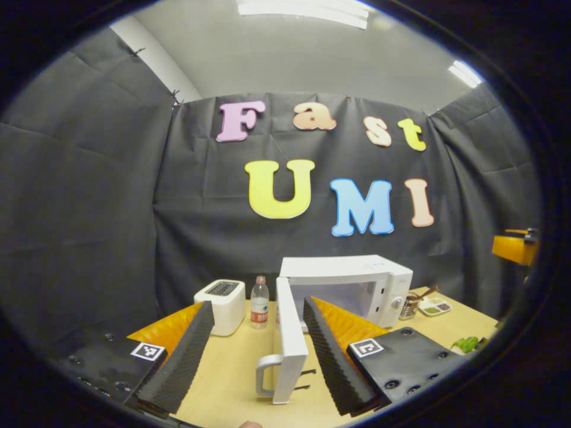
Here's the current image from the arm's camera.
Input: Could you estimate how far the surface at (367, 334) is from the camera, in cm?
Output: 8.3 centimeters
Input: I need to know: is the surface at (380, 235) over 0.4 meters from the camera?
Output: yes
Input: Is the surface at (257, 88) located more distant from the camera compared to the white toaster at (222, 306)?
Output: yes
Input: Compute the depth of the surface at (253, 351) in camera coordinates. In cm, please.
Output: 43.6 centimeters
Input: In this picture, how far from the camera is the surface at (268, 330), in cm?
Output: 57.8 centimeters
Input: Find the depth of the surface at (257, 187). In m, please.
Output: 0.911 meters
